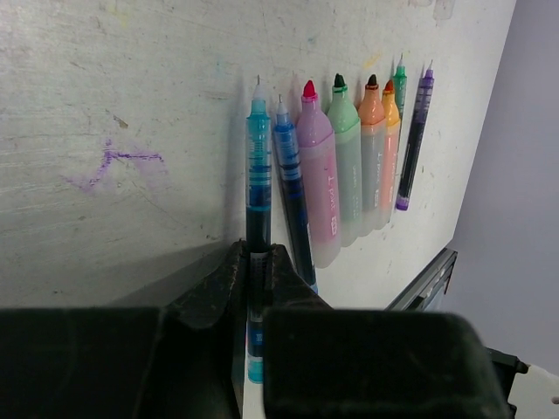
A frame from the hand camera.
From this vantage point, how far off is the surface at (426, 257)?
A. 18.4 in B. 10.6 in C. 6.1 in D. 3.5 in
A
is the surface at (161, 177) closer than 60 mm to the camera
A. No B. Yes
A
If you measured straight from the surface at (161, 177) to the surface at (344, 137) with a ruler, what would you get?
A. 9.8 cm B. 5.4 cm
A
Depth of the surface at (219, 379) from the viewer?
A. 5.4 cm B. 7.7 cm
B
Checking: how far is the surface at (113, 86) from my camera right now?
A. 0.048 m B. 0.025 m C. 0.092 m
C
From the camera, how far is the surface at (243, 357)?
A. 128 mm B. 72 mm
A
